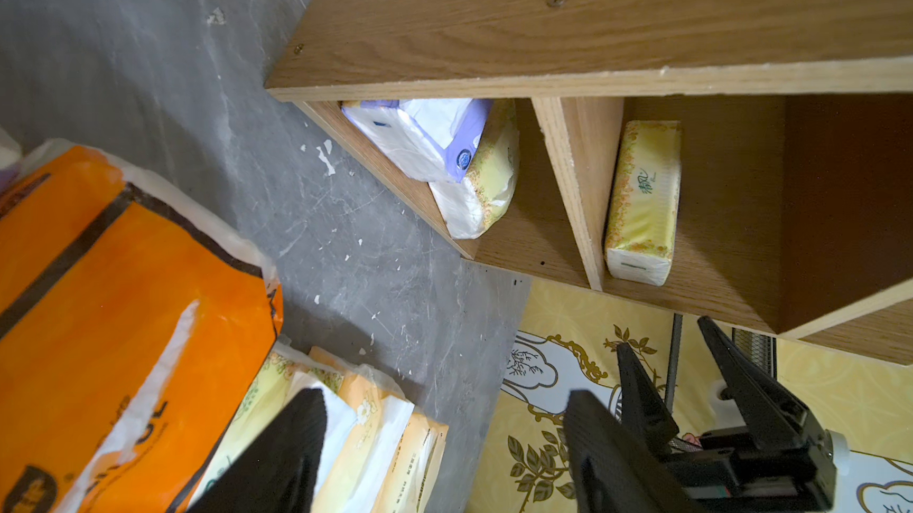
how far should the hand go to the side and up or down to be in front of the orange pack at (106, 303)
A: right: 10 cm and up: 2 cm
B: left: 10 cm and up: 2 cm
B: left: 10 cm and up: 2 cm
My fingers vs the cream tissue pack at (645, 188): how far apart, left to right?
A: left: 18 cm
B: right: 18 cm
B: right: 18 cm
How far ahead of the fingertips is the cream tissue pack at (645, 188), measured along the gripper's pointing direction?
A: 36 cm
B: 22 cm
C: 13 cm
B: 22 cm
